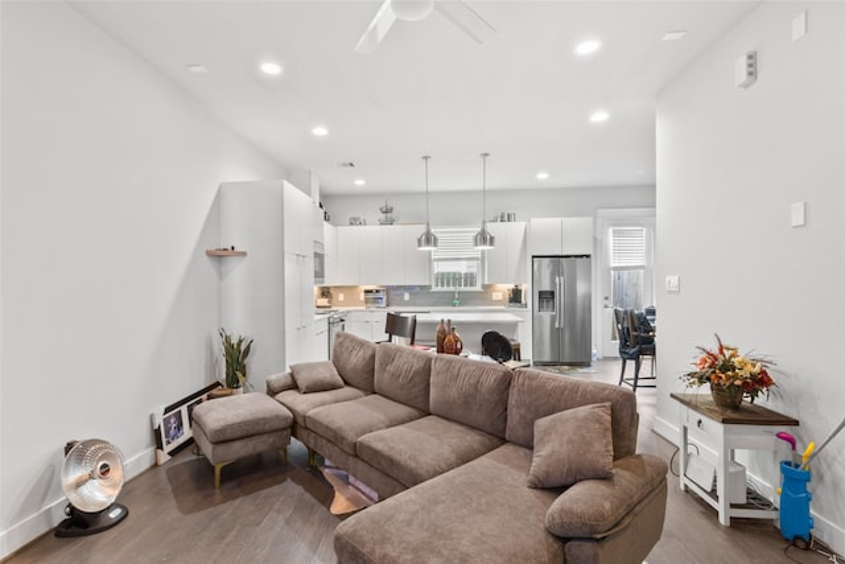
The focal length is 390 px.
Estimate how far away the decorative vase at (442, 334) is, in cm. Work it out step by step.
Edges: (442, 319), (440, 353)
Physical size ≈ 27.9 cm
Size in the image = √((442 - 440)² + (353 - 319)²) = 34 px
Distance = focal length × physical size / size in the image = 390 × 27.9 / 34 = 320.0 cm
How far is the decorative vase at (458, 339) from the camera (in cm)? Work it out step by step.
Edges: (454, 327), (457, 355)
Physical size ≈ 22.7 cm
Size in the image = √((457 - 454)² + (355 - 327)²) = 28 px
Distance = focal length × physical size / size in the image = 390 × 22.7 / 28 = 316.2 cm
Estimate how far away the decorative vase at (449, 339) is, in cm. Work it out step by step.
Edges: (450, 328), (451, 354)
Physical size ≈ 20.3 cm
Size in the image = √((451 - 450)² + (354 - 328)²) = 26 px
Distance = focal length × physical size / size in the image = 390 × 20.3 / 26 = 304.5 cm
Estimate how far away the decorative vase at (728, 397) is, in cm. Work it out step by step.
Edges: (711, 395), (743, 395)
Physical size ≈ 18.9 cm
Size in the image = 743 - 711 = 32 px
Distance = focal length × physical size / size in the image = 390 × 18.9 / 32 = 230.3 cm
